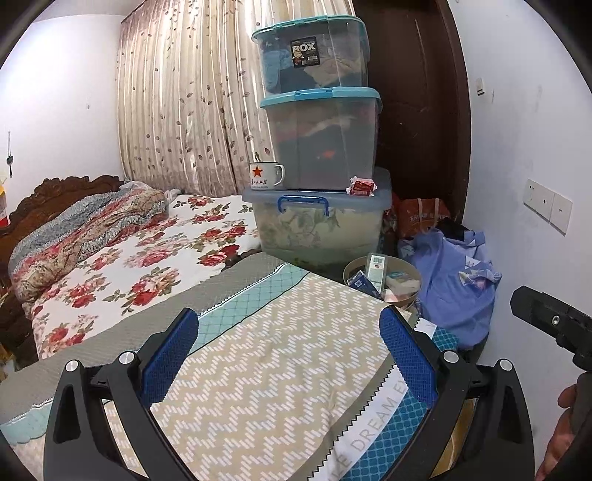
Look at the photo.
**Question:** depth from camera for the spot at pixel (228, 144)
**Answer:** 53.0 inches

**Question:** Next: depth of the spot at pixel (111, 276) minus depth of the spot at pixel (347, 171).
**Answer:** 5.8 inches

**Question:** How far is the spot at pixel (347, 171) away from the spot at pixel (111, 276)?
**Answer:** 40.8 inches

**Question:** Distance of the spot at pixel (287, 440) from the lens?
**Answer:** 8.5 inches

